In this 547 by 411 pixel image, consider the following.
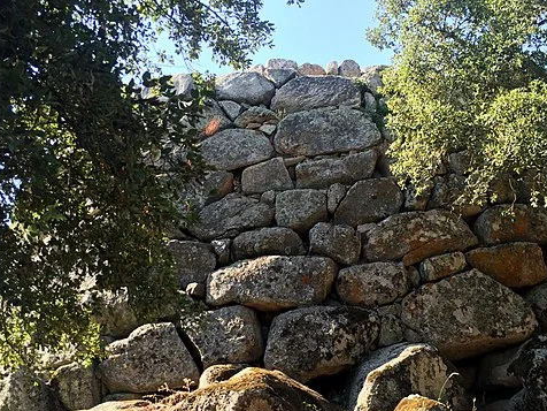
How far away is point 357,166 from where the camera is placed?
1133 cm

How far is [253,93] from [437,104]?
4884 millimetres

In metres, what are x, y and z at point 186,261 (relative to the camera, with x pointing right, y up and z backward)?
(-1.52, -0.99, -10.54)

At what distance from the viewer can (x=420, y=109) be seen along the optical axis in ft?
32.2

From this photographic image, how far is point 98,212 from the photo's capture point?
20.0ft

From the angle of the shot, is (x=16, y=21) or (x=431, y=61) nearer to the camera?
(x=16, y=21)

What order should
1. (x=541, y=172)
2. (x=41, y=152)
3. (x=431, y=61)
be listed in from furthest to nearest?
(x=431, y=61)
(x=541, y=172)
(x=41, y=152)

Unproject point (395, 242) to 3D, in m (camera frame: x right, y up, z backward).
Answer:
(2.10, -0.63, -10.15)

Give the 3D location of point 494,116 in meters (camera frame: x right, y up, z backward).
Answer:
(3.25, 1.30, -8.68)

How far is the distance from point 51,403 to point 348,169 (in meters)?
6.43

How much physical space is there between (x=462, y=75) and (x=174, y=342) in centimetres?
647

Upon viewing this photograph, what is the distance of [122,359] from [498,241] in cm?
654

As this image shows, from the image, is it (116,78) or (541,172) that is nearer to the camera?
(116,78)

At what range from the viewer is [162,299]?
607 centimetres

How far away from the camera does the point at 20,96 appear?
471 cm

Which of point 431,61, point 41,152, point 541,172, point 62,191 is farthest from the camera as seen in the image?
point 431,61

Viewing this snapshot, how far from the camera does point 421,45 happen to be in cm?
1086

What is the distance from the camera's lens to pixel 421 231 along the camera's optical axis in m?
10.2

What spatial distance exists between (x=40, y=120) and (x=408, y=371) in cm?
561

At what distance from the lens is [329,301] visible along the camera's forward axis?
9.90 meters

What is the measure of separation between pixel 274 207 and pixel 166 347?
130 inches

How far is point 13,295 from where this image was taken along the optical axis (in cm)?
497
